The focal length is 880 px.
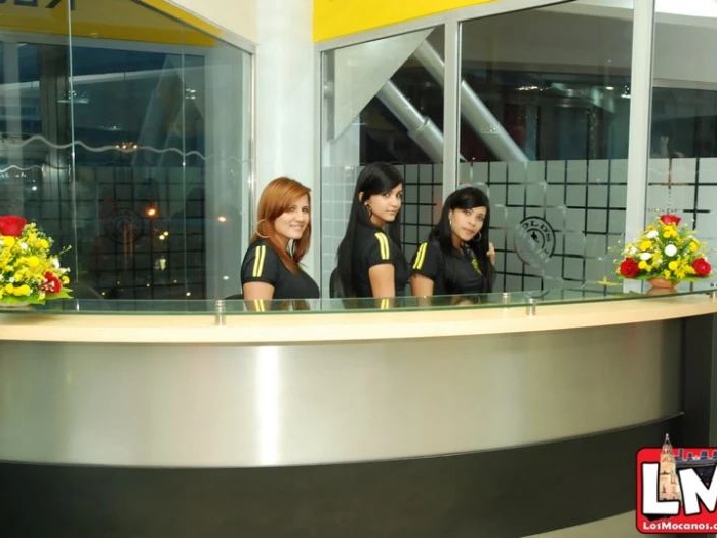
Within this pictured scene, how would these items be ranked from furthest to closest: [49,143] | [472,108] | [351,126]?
[351,126]
[472,108]
[49,143]

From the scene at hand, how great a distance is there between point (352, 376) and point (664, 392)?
1393mm

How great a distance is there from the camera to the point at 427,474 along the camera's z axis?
2976 millimetres

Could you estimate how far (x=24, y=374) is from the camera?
9.14ft

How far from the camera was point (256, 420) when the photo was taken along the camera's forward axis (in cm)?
281

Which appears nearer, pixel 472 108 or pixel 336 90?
pixel 472 108

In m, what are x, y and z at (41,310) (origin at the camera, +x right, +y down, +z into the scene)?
(-0.99, 0.13, 2.71)

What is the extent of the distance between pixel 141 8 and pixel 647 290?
3.70 metres

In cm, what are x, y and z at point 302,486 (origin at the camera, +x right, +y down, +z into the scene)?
(-18, 71, 287)

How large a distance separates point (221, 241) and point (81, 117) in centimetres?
202

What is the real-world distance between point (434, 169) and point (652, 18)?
2036mm

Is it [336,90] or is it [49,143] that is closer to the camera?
[49,143]

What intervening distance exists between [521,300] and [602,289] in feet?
1.68

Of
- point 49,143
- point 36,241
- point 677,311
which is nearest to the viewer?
point 36,241

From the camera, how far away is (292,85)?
756 cm

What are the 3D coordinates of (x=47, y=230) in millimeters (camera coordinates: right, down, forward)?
(-1665, -206, 4676)

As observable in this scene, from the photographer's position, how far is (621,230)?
209 inches

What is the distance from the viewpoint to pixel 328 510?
114 inches

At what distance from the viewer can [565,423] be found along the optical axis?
3.19 meters

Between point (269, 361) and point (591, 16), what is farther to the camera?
point (591, 16)

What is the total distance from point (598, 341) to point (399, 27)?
420cm

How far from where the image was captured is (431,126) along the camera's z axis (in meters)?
6.66

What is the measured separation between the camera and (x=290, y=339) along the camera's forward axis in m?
2.66
